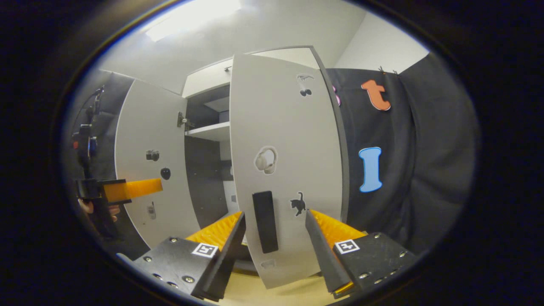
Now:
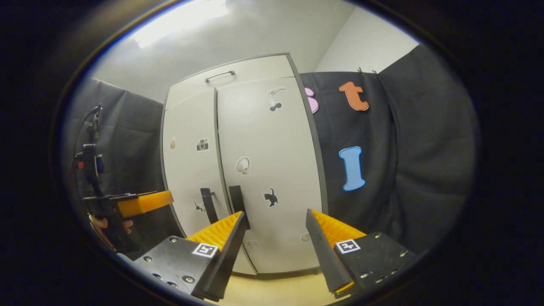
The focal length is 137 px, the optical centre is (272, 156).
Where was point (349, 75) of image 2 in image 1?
[370, 73]
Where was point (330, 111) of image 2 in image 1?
[352, 109]
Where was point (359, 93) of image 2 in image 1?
[381, 92]
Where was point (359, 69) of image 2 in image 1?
[380, 68]
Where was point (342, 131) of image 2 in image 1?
[363, 130]
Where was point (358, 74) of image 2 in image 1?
[379, 73]
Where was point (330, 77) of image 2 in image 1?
[352, 74]
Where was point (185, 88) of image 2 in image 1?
[203, 77]
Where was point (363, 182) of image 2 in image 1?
[379, 184]
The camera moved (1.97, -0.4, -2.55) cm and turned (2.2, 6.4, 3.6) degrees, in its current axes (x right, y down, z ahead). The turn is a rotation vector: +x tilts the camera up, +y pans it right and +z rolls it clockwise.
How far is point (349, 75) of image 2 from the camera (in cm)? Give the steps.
Same point in image 1: (370, 73)
Lens distortion: too large to triangulate
Depth by eye: about 84.2 cm
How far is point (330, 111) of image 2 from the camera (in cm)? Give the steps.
Same point in image 1: (352, 109)
Lens distortion: too large to triangulate
Depth by eye: about 84.9 cm
